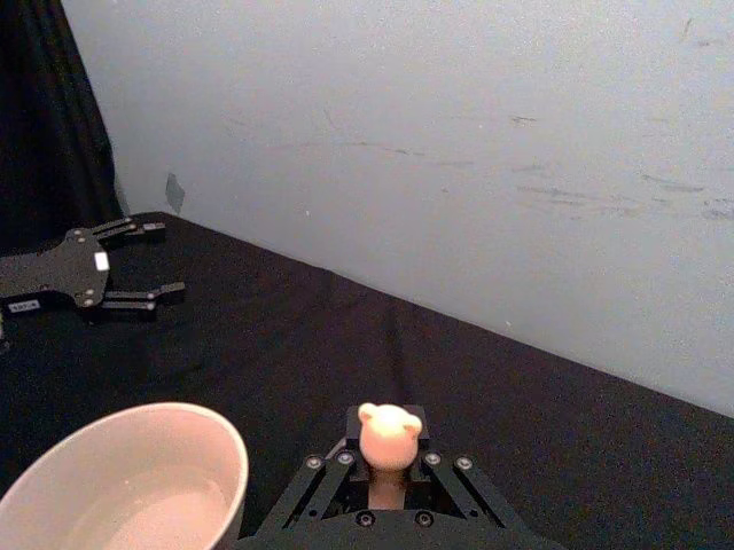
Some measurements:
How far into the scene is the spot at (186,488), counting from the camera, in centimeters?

30.9 cm

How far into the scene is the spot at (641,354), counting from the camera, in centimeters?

40.4 cm

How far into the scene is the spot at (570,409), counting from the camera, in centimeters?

38.2 cm

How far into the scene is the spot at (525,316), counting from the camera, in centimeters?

46.3 cm

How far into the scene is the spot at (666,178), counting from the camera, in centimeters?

34.1 cm

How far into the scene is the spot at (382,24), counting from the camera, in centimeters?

43.4 cm

